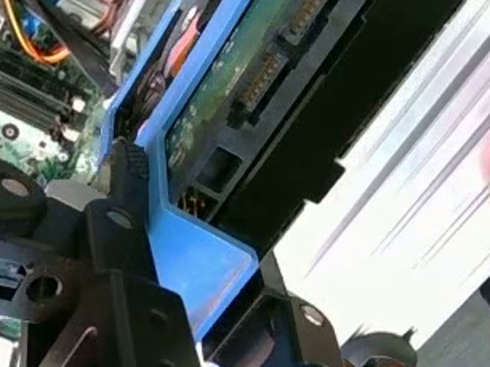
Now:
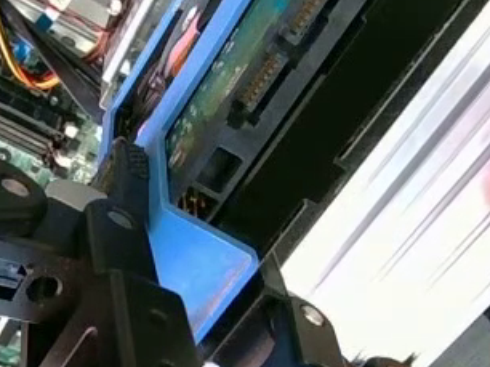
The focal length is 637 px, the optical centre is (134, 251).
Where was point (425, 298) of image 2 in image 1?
[424, 272]
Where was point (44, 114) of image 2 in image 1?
[51, 88]
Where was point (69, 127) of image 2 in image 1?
[77, 101]
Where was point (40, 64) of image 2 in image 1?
[49, 39]
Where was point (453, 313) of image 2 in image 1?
[452, 287]
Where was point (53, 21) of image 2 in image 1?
out of view
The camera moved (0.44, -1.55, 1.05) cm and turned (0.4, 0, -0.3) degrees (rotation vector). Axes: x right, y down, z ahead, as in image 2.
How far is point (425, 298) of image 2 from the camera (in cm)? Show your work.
Same point in image 1: (424, 272)
Lens distortion: small
Corrected for the turn = (424, 272) rotated by (-0.4, 0, 0.3) degrees = (424, 278)
Parallax in y = 278 − 298 = -20 px
Pixels from centre = 278 − 251 = 27 px
Depth = (focal length × move down − pixels from centre × move ahead) ÷ parallax = (637 × (-1.55) − 27 × 1.05) ÷ (-20) = (-987.35 − 28.35) ÷ (-20) = -1015.7 ÷ (-20) = 50.8 cm
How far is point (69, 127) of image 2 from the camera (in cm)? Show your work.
Same point in image 1: (77, 101)
Lens distortion: small
Corrected for the turn = (77, 101) rotated by (-0.4, 0, 0.3) degrees = (78, 105)
Parallax in y = 105 − 127 = -22 px
Pixels from centre = 105 − 251 = -146 px
Depth = (focal length × move down − pixels from centre × move ahead) ÷ parallax = (637 × (-1.55) − (-146) × 1.05) ÷ (-22) = (-987.35 − (-153.3)) ÷ (-22) = -834.05 ÷ (-22) = 37.9 cm
